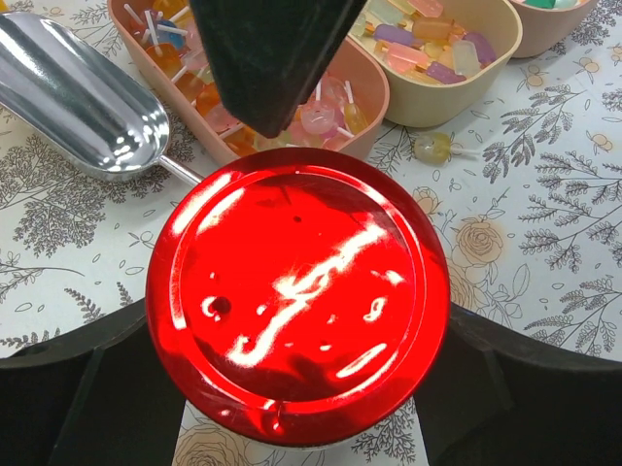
Prompt: How distant is the lollipop tray at [378, 95] from the gripper fingertips?
a) 13 centimetres
b) 6 centimetres
Response: a)

Prompt: Relative to where the hand is now, is the scoop at [83, 102] left or right?
a) left
b) right
Response: a)

Prompt: which way to nudge the arm for the beige tray at [442, 102], left or right
a) right
b) left
Response: a)

Prompt: Guess how far the scoop at [83, 102] is from the lens.
a) 32 centimetres
b) 21 centimetres
Response: b)

Prompt: Compute the distance along the gripper's forward axis from the finger tips to the beige tray at [442, 102].
a) 12 centimetres
b) 8 centimetres
Response: a)

